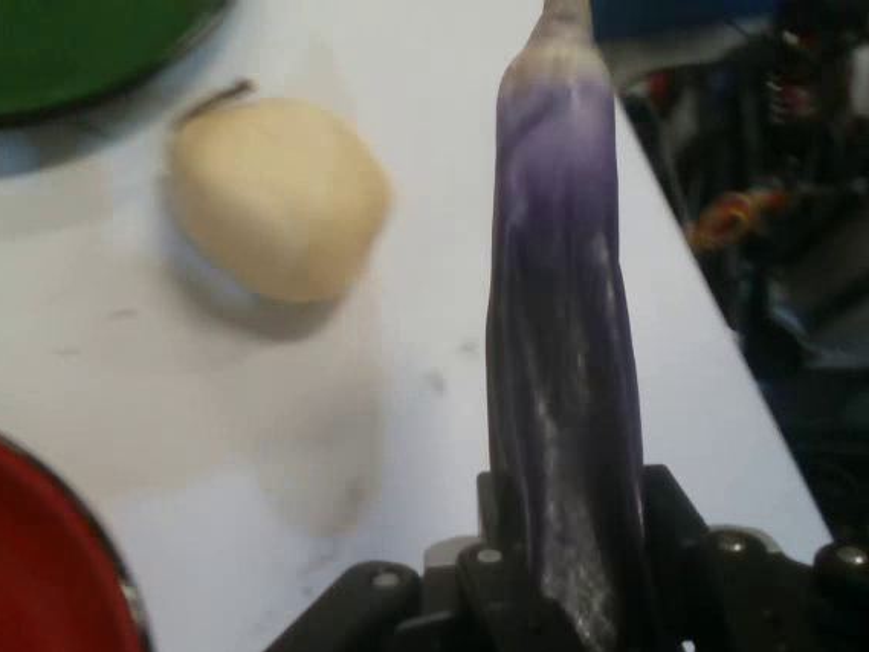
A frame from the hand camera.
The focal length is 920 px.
- If both were the same real size, which would look bigger in the photo: the pear or the eggplant?
- the eggplant
- Suppose the robot wants the eggplant to leave its view as fast as possible. Should it rotate the camera left or right?
- left
- Does reaching the eggplant with the camera take a longer move than reaching the pear?
- no
- Seen from the camera, in which direction would pushing the pear sideways never bring it nearer to the eggplant: right or left?
- left
- To centre the pear in the photo, should the camera be panned left or right?
- left
